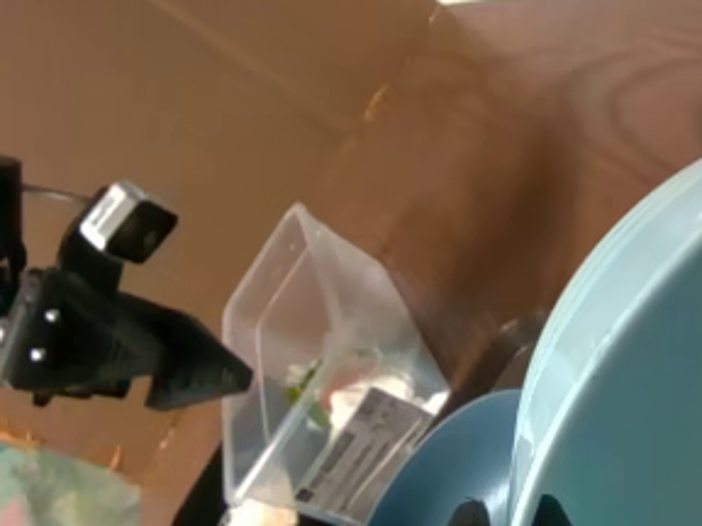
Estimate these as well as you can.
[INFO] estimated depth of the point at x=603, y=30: 0.609 metres.
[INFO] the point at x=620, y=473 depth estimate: 0.115 metres.
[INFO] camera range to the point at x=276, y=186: 1.134 metres.
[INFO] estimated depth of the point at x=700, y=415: 0.114 metres.
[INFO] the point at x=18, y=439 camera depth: 1.170 metres.
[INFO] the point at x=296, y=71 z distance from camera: 1.106 metres.
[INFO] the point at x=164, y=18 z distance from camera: 1.060 metres.
